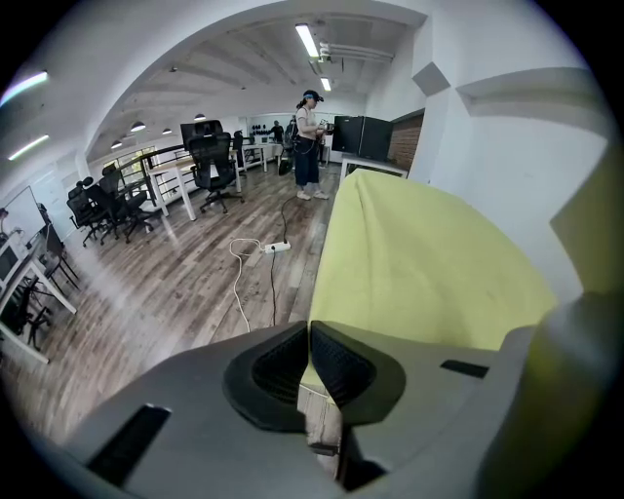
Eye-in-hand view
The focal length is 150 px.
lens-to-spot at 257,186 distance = 2.86 meters.
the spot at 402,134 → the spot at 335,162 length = 4.83 meters.
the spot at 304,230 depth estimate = 1.66 meters.
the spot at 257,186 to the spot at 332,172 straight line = 2.88 meters.
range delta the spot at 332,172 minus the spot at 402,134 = 2.93 meters.
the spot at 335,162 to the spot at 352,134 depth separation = 4.50 meters.
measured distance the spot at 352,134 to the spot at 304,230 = 1.34 meters.
